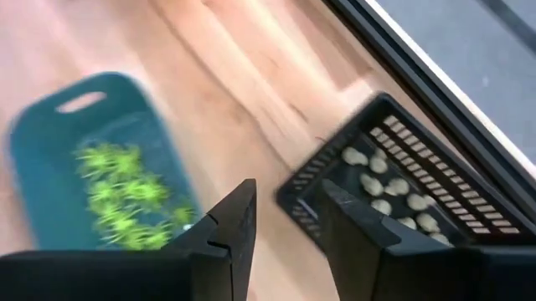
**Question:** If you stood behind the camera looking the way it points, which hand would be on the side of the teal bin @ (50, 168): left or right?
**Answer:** Left.

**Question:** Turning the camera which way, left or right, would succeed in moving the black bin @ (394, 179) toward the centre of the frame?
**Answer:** Right.

